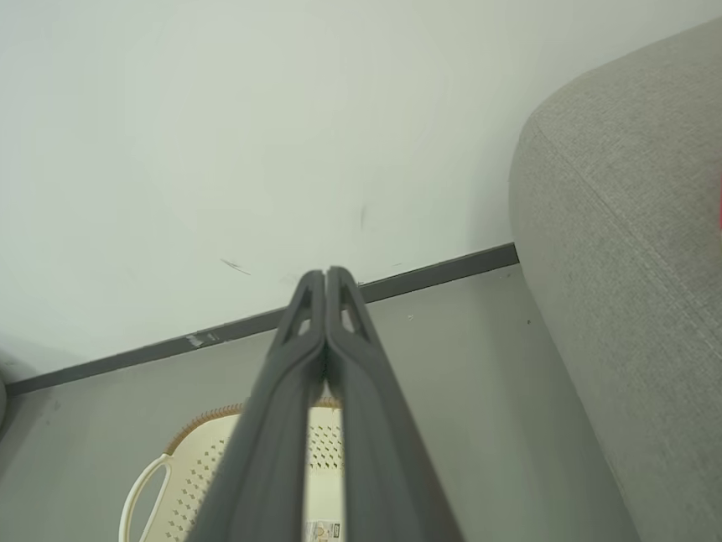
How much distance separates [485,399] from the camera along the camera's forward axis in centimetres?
57.4

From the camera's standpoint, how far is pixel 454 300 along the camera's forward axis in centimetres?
71.6

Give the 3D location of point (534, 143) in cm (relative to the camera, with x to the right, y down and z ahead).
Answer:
(15.7, -11.6, 39.8)

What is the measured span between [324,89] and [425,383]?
42.9 centimetres

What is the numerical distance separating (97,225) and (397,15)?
1.862 feet

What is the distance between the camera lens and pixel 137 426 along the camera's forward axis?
0.767 meters

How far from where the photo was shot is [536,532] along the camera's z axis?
0.449 metres

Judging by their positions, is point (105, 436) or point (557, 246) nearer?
point (557, 246)

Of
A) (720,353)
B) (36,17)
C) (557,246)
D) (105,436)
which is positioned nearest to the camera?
(720,353)

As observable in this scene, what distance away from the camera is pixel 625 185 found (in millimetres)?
286

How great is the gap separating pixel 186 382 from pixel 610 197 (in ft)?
2.559

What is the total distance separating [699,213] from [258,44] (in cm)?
45.5

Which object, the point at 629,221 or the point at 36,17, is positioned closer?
the point at 629,221

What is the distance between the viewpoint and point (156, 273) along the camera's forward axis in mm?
738

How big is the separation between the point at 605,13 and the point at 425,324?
1.509ft

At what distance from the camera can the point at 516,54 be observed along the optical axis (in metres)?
0.499

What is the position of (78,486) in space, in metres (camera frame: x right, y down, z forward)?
(-0.524, 0.404, 0.706)

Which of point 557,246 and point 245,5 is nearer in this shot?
point 557,246

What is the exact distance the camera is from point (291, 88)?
517 millimetres

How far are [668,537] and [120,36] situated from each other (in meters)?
0.673

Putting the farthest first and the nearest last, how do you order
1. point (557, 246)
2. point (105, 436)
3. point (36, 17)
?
point (105, 436) → point (36, 17) → point (557, 246)

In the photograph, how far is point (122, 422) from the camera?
79.3 centimetres

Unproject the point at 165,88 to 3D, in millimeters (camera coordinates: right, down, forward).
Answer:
(-254, -240, 512)
